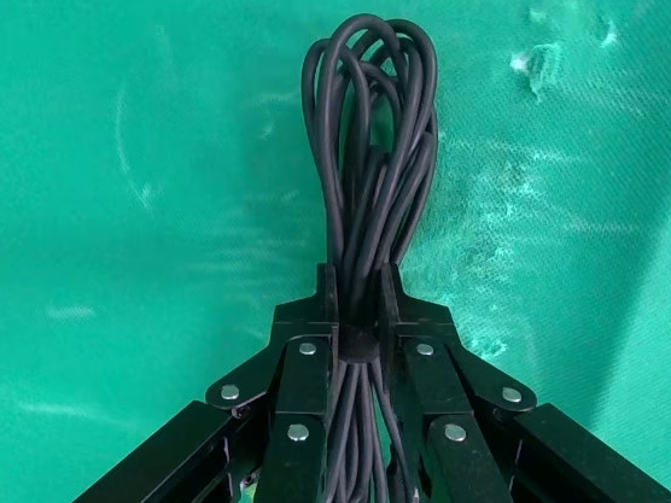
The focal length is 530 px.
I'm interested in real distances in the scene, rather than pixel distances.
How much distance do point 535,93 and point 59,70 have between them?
6.30 inches

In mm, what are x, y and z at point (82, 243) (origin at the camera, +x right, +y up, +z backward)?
(-93, 3, -192)

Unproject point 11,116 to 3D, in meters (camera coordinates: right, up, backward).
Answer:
(-0.115, 0.048, -0.186)

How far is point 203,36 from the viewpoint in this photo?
17.5 cm

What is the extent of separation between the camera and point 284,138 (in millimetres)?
179

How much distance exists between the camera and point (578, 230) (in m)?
0.177

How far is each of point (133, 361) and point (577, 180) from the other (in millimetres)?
172

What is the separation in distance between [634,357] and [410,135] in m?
0.113

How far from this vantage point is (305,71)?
16.5cm

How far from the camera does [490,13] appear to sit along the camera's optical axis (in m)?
0.168

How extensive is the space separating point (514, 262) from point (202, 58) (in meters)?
0.126

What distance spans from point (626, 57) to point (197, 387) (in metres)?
0.186

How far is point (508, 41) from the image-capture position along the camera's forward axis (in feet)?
0.553

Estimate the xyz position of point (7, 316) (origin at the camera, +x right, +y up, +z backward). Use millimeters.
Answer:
(-127, -25, -200)

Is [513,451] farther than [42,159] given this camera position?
No

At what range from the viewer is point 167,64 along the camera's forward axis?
0.178 metres

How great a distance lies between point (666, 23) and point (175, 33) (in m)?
0.155

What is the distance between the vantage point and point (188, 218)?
0.612ft

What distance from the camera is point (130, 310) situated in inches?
7.67

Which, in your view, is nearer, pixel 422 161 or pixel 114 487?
pixel 114 487
